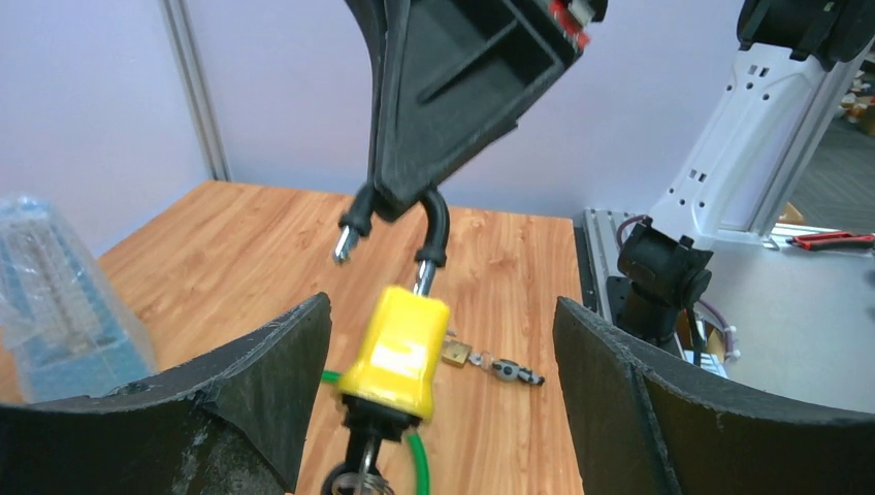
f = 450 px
How far is the padlock @ (398,354) laterally from where the fingertips are? Roughly is fine. left by 1cm
Can you tell how far the padlock @ (398,354) is from the camera? Roughly is fine. about 12cm
